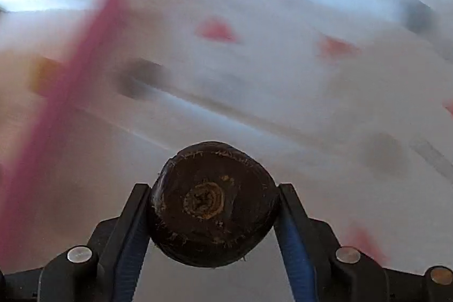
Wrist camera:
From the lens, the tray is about 26.0 centimeters away.
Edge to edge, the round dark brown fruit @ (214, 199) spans 3.9 centimeters.
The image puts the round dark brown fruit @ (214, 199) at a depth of 10.1 centimeters.
